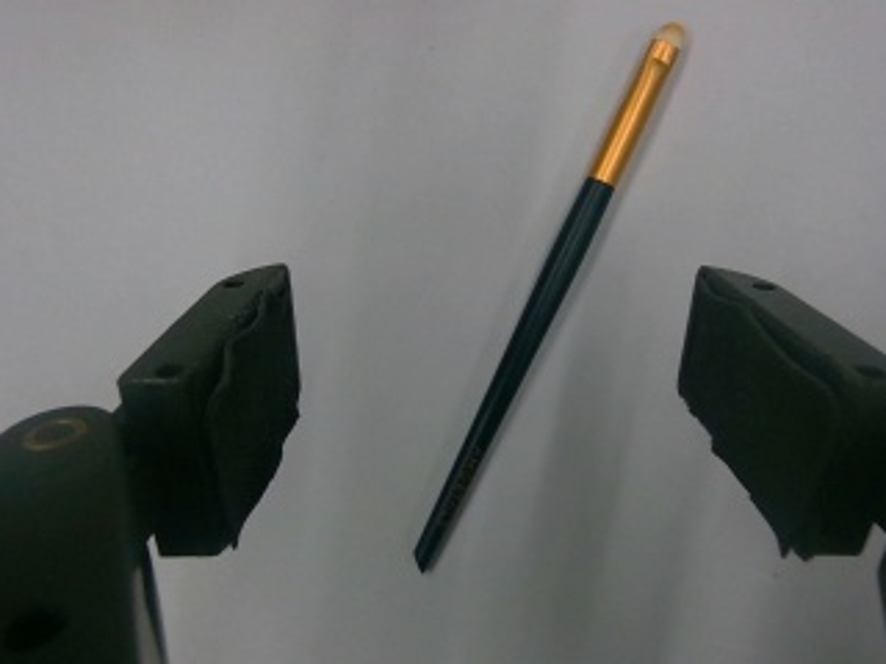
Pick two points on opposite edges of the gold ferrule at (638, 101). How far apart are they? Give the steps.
Physical size ~ 3.7 cm
Edges: (601, 181), (667, 41)
Size in pixels = sqrt((667 - 601)**2 + (181 - 41)**2) = 155 px
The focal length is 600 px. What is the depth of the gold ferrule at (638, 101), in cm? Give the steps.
Depth = focal length * physical size / size in pixels = 600 * 3.7 / 155 = 14.3 cm
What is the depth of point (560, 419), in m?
0.154
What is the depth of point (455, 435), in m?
0.161
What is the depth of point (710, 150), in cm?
14.4
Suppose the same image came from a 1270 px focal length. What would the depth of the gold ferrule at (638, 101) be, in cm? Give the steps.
Depth = focal length * physical size / size in pixels = 1270 * 3.7 / 155 = 30.3 cm
